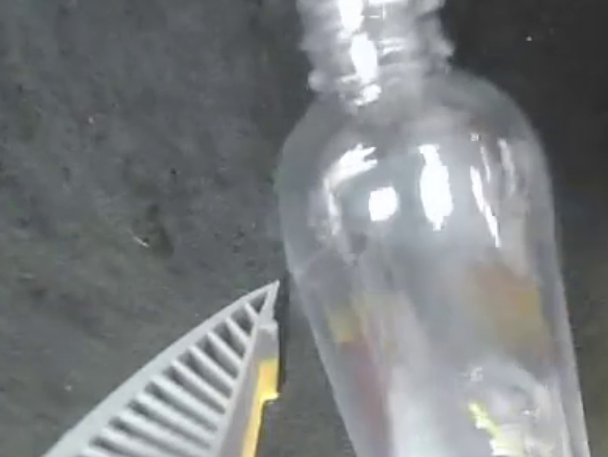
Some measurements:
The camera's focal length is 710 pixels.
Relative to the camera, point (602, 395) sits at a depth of 0.15 metres.
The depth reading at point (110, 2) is 0.13 metres.
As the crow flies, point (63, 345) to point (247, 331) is 0.06 metres.
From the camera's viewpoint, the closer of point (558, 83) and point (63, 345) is point (558, 83).
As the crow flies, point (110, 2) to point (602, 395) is 0.12 metres.
